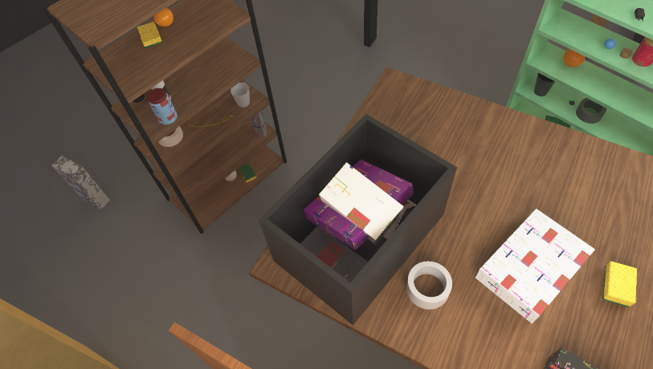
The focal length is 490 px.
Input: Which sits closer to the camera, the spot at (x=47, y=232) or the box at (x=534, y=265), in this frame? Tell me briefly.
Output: Closer: the box at (x=534, y=265)
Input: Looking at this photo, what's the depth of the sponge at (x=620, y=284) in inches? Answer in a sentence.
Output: It's about 44.8 inches away.
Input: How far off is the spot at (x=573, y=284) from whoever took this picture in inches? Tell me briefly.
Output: About 46.3 inches.
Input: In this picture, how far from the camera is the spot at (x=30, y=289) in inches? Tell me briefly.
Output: 89.2 inches.
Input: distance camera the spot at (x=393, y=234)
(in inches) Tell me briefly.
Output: 40.6 inches or so.
